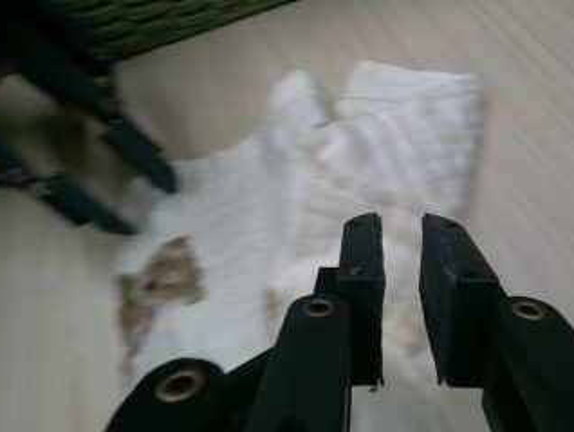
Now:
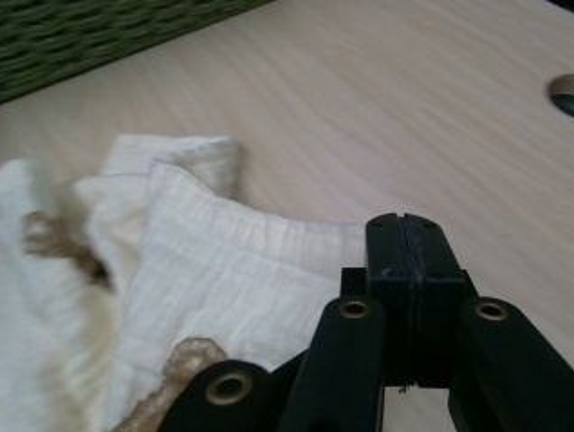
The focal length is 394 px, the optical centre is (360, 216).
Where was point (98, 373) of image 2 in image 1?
hidden
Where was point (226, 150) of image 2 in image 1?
[471, 88]
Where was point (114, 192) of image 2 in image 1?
[358, 117]
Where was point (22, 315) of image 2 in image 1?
[288, 222]
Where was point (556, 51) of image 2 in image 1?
out of view
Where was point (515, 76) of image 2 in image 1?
out of view
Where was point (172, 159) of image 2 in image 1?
[418, 92]
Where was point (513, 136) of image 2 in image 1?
out of view
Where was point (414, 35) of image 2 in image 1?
out of view
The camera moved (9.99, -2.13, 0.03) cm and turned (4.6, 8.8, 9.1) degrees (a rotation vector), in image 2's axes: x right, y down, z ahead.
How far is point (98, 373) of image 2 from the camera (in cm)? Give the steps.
Same point in image 1: hidden, so can't triangulate
Estimated depth ≈ 17.3 cm
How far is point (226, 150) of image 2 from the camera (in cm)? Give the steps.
Same point in image 1: (471, 88)
Lens distortion: small
Without the rotation = (471, 88) rotated by (-4.6, -8.8, -9.1) degrees = (388, 115)
Disparity in x = 388 - 226 = 162 px
Pixels from centre = 388 - 360 = 28 px
Depth = (focal length × move right - pixels from centre × move ahead) / disparity = (394 × 9.99 - 28 × 0.03) / 162 = (3936.06 - 0.84) / 162 = 3935.22 / 162 = 24.3 cm
